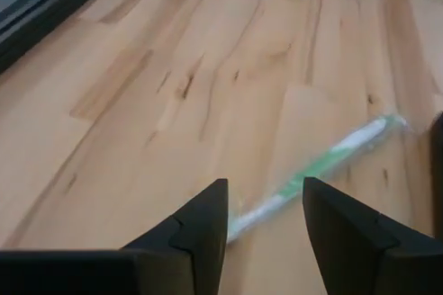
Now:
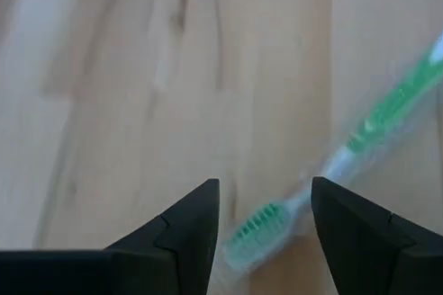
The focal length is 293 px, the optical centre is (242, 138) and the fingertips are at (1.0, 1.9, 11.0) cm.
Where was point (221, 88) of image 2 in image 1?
[201, 140]
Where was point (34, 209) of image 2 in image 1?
[35, 188]
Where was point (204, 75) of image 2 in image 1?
[192, 130]
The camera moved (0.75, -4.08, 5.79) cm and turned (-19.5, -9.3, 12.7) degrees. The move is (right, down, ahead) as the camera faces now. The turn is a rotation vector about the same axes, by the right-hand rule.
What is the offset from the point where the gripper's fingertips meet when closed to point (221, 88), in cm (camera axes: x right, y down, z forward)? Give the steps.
In image 1: (201, 140)
Lens distortion: small
With the camera's turn undone = (201, 140) rotated by (19.5, 9.3, -12.7) degrees = (238, 42)
Disparity in y = 42 - 88 = -46 px
Pixels from centre = 42 - 138 = -96 px
Depth = (focal length * move down - pixels from centre * move ahead) / disparity = (293 * (-4.08) - (-96) * 5.79) / (-46) = (-1195.44 - (-555.84)) / (-46) = -639.6 / (-46) = 13.9 cm
Right of the camera = (x - centre x) * depth / focal length = (221 - 242) * 13.9 / 293 = -1.0 cm
Down from the camera = (y - centre y) * depth / focal length = (88 - 138) * 13.9 / 293 = -2.4 cm
Offset = (right, down, depth) - fingertips = (-1.0, -2.4, 13.9) - (1.0, 1.9, 11.0) = (-2.0, -4.3, 2.9) cm
Between the fingers? no
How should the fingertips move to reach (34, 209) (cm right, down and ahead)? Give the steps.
In image 1: (35, 188)
Lens distortion: small
With the camera's turn undone = (35, 188) rotated by (19.5, 9.3, -12.7) degrees = (106, 123)
Disparity in y = 123 - 209 = -86 px
Pixels from centre = 123 - 138 = -15 px
Depth = (focal length * move down - pixels from centre * move ahead) / disparity = (293 * (-4.08) - (-15) * 5.79) / (-86) = (-1195.44 - (-86.85)) / (-86) = -1108.59 / (-86) = 12.9 cm
Right of the camera ≈ -9.3 cm
Down from the camera ≈ 3.2 cm
Offset = (right, down, depth) - fingertips = (-9.3, 3.2, 12.9) - (1.0, 1.9, 11.0) = (-10.3, 1.3, 1.9) cm
Between the fingers? no
